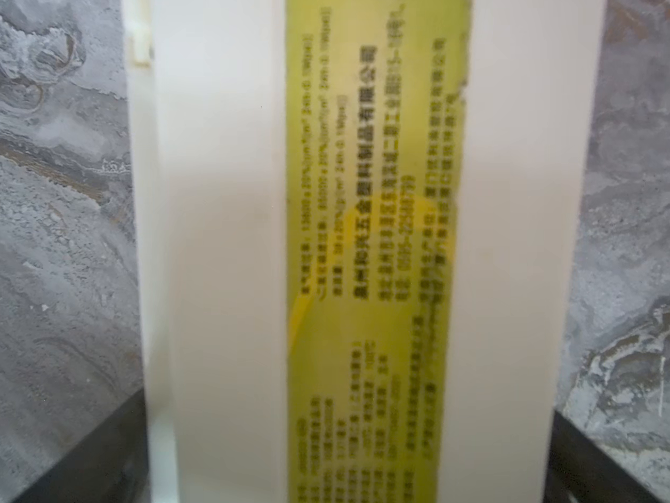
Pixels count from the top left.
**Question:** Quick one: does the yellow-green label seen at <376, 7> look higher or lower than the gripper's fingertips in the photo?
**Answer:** Higher.

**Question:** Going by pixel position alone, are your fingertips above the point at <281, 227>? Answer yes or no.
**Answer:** No.

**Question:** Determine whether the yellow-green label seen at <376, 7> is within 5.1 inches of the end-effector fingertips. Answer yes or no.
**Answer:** Yes.

